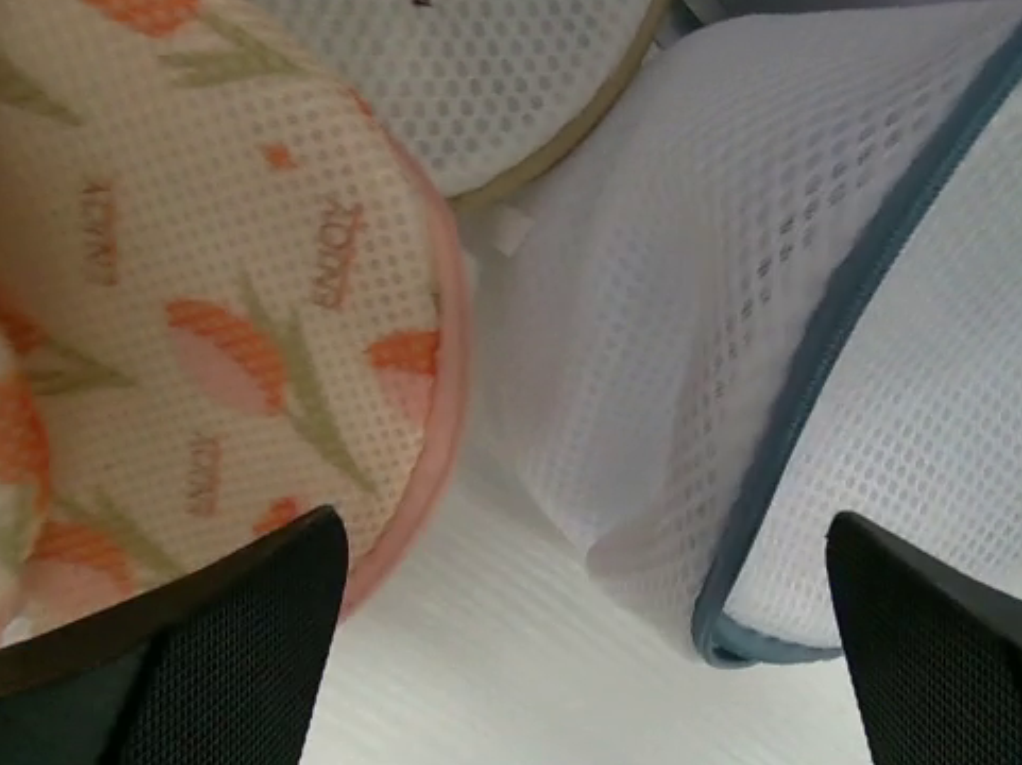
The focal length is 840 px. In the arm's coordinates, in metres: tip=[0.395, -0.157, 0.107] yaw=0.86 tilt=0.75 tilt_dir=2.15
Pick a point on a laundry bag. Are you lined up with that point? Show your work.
Laundry bag: pixel (190, 300)
Where the gripper would land, going straight down: (506, 442)
Offset right in the picture ≈ -0.070 m
Offset up in the picture ≈ 0.040 m
Picture right, in the arm's axes = (cos(yaw), sin(yaw)) = (cos(0.86), sin(0.86)) = (0.652, 0.758)
Picture up, in the arm's axes = (-sin(yaw), cos(yaw)) = (-0.758, 0.652)
Move = offset right × picture right + offset up × picture up = -0.070 × (0.652, 0.758) + 0.040 × (-0.758, 0.652) = (-0.076, -0.027) m
New position = tip + move = (0.395, -0.157) + (-0.076, -0.027) = (0.319, -0.184) m
Length of the move = √((-0.076)² + (-0.027)²) = 0.081 m
Lined up (within 0.02 m)? 0.081 ≥ 0.02, so no
